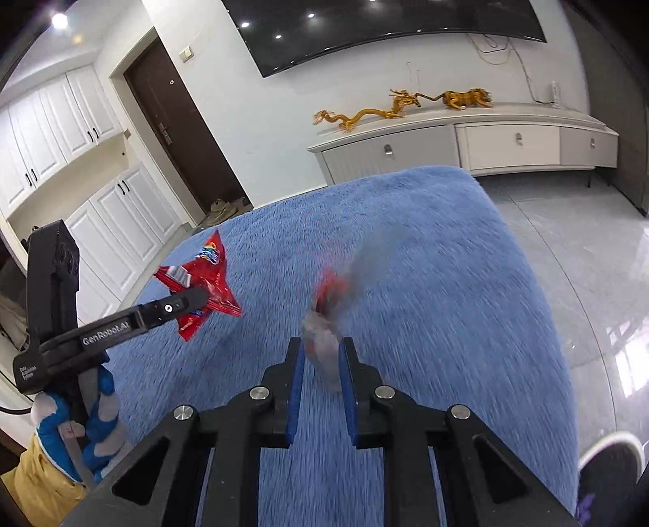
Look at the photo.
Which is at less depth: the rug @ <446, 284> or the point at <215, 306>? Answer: In the comparison between the rug @ <446, 284> and the point at <215, 306>, the closer to the camera is the rug @ <446, 284>.
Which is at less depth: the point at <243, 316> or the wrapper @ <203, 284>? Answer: In the comparison between the point at <243, 316> and the wrapper @ <203, 284>, the closer to the camera is the wrapper @ <203, 284>.
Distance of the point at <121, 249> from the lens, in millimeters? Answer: The camera is separated from the point at <121, 249> by 1572 mm.
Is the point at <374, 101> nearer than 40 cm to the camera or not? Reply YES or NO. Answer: NO
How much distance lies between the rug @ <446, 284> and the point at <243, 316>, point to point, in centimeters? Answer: The distance from the rug @ <446, 284> to the point at <243, 316> is 18.3 cm.
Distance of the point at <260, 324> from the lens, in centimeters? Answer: Relative to the camera, the point at <260, 324> sits at a depth of 21.6 cm.
